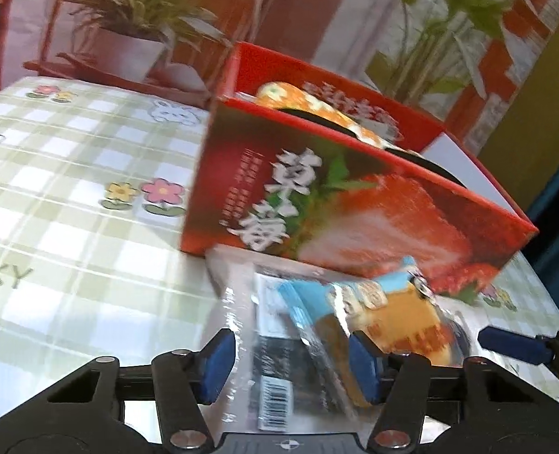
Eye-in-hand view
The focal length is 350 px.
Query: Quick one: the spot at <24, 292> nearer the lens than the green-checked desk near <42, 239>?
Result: Yes
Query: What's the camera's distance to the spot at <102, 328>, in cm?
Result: 19.0 centimeters
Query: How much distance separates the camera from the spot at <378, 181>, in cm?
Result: 22.8 centimeters
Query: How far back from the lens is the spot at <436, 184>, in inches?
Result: 9.1 inches
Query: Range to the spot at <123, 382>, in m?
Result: 0.081 meters
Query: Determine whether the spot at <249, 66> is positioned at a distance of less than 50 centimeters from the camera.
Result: Yes
